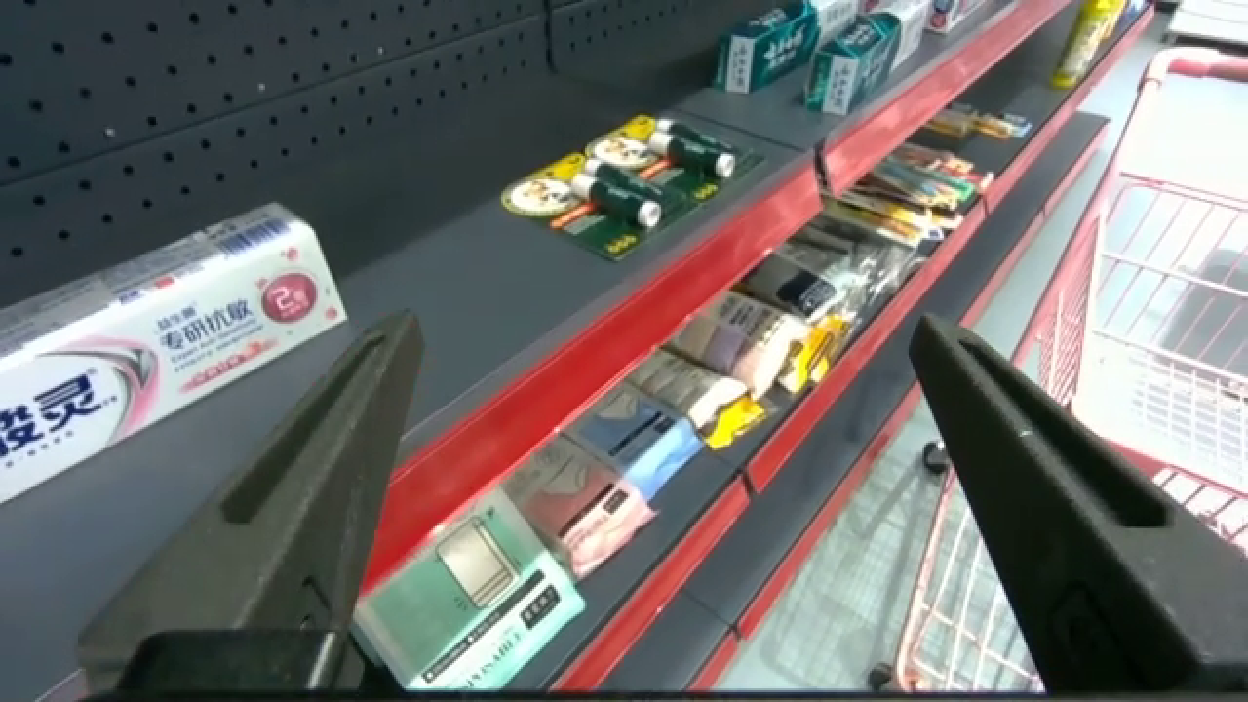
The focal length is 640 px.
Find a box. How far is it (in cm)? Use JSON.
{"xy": [141, 338], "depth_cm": 28.7}
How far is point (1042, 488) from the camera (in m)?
0.089
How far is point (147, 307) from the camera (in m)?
0.283
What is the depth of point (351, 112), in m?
0.523
